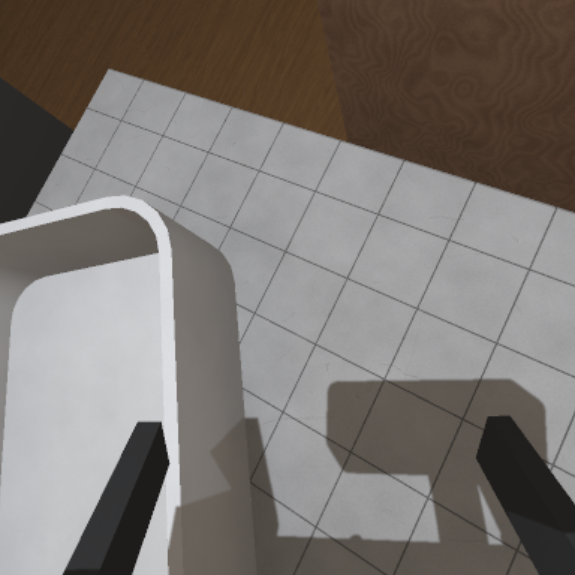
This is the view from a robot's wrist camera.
Give me the fingertip distance to the bin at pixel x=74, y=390. In cm, please. Leave out the unit.
Answer:
18.1
How far to the left or right of where the gripper is pointing is the spot at pixel x=138, y=568? In cm, please. Leave out the unit. Count right as positive.
Answer:
-8.9
Forward gap along the approach axis between gripper tips and the spot at pixel x=138, y=568? In cm, please. Leave out the unit.
Answer:
3.3
Looking at the image, how far left or right of the fingertips is the spot at pixel x=276, y=411? In cm, please. Leave out the unit. Positive means right.
Answer:
-1.8
How far do the arm's fingertips sit from the spot at pixel x=319, y=535? In cm, please. Leave out the unit.
Answer:
9.8
